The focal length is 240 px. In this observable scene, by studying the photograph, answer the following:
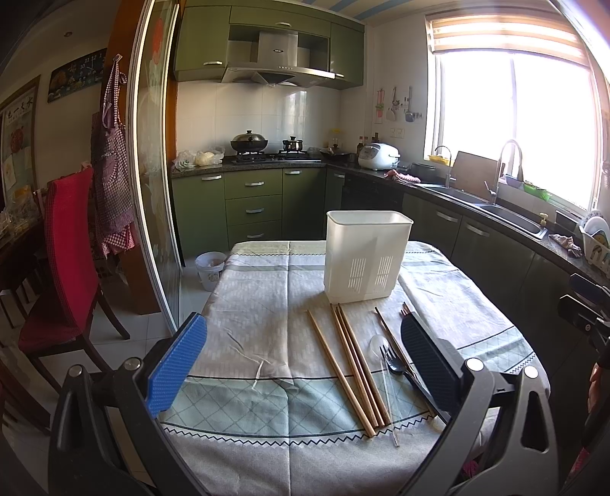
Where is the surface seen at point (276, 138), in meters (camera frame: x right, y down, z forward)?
(-0.261, -1.112, 2.144)

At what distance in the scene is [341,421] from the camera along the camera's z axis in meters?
0.217

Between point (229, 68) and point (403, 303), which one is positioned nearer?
point (403, 303)

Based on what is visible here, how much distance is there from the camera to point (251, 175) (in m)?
1.695

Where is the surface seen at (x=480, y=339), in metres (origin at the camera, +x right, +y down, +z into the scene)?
(0.320, 0.161, 0.311)

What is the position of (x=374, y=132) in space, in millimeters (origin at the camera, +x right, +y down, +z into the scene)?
(680, -1121, 1979)

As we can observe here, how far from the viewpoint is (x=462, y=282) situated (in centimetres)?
47.4

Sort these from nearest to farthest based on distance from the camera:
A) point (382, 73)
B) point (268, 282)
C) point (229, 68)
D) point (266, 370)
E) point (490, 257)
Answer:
point (266, 370) < point (268, 282) < point (490, 257) < point (229, 68) < point (382, 73)

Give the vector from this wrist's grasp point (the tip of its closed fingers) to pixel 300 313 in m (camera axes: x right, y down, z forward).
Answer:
(-0.003, 0.073, 0.262)

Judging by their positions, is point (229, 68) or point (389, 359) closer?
point (389, 359)

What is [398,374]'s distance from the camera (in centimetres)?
27.5

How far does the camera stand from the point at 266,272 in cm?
50.3

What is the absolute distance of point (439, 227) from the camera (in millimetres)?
1031

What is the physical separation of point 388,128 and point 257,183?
4.182 ft

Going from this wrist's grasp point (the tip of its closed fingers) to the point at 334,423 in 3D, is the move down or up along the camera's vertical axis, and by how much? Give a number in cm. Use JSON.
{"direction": "down", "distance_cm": 16.4}

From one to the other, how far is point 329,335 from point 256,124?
2.185m

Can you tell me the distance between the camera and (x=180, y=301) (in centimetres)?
139.8

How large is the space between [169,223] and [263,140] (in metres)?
1.009

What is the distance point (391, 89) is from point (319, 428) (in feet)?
7.629

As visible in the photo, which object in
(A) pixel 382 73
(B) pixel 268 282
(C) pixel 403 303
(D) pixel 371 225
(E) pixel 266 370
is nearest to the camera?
(E) pixel 266 370

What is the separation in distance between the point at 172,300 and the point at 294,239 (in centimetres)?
123.4

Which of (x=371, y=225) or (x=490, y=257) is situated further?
(x=490, y=257)

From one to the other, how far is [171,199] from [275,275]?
4.855 ft

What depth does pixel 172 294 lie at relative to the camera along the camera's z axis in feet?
3.739

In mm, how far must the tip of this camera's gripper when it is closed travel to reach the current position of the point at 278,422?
184

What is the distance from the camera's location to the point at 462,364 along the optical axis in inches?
2.52

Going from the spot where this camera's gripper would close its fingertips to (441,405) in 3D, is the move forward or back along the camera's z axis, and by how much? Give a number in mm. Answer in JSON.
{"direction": "back", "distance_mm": 69}
